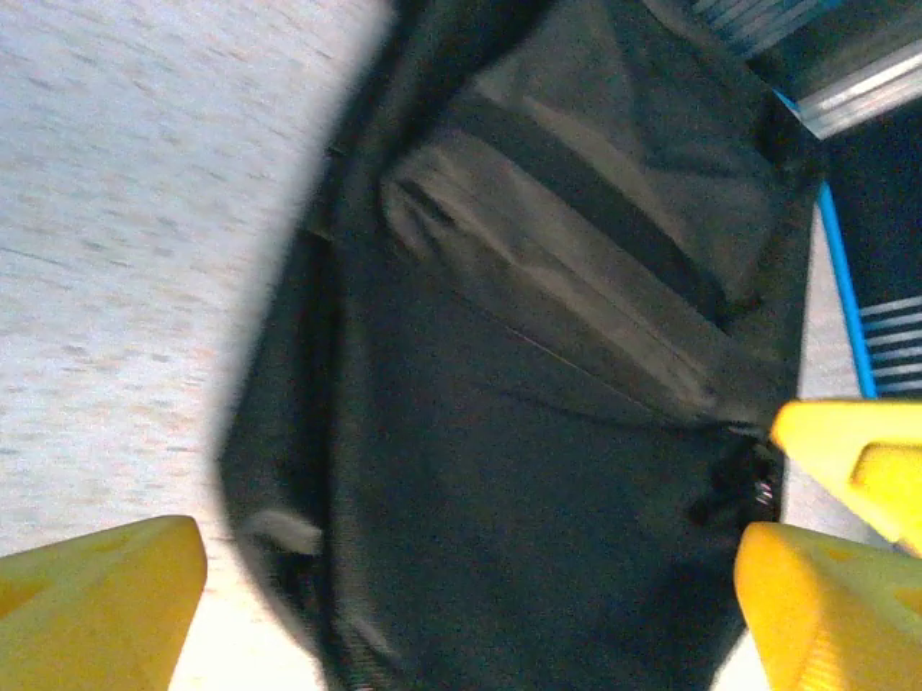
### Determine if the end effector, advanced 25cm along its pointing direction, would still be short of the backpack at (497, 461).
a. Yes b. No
b.

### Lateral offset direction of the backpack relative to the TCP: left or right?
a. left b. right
b.

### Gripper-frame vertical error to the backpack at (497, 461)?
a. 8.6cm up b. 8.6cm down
b.

